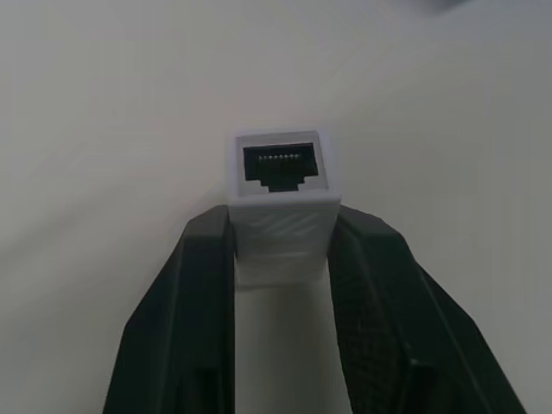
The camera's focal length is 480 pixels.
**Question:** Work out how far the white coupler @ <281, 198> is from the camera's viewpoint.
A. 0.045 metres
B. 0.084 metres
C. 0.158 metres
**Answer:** B

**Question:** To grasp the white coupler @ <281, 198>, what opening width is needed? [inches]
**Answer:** 0.8 inches

